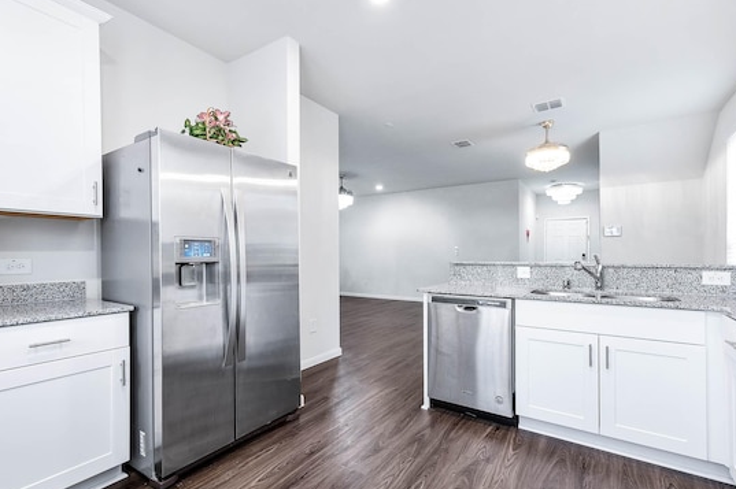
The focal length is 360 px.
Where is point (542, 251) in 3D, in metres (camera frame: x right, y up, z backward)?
(4.43, -0.19, -9.02)

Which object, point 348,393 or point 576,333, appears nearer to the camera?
point 576,333

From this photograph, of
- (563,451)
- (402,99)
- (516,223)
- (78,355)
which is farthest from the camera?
(516,223)

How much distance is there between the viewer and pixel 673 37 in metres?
2.62

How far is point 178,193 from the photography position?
1926mm

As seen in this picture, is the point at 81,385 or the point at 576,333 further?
the point at 576,333

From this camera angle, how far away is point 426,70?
3.14 metres

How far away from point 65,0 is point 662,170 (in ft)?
18.3

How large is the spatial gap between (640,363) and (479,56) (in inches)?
96.3

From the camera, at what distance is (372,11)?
2415 millimetres

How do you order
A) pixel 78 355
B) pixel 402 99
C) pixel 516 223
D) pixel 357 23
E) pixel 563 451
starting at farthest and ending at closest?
pixel 516 223, pixel 402 99, pixel 357 23, pixel 563 451, pixel 78 355

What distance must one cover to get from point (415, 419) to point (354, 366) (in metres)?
1.30

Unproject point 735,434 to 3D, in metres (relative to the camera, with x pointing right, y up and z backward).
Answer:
(1.72, -0.89, -1.58)

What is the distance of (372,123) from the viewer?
174 inches

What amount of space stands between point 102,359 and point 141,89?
1.80 meters

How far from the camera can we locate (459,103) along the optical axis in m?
3.79

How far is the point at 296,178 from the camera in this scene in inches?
102

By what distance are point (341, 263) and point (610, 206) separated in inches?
258

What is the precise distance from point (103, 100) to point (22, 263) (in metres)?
1.07

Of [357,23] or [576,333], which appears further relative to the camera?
[357,23]

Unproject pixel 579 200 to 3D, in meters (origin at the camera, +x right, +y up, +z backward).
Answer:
(5.11, 1.04, -8.61)

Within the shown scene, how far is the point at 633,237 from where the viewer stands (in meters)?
4.41

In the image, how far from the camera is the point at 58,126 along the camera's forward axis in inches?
75.6
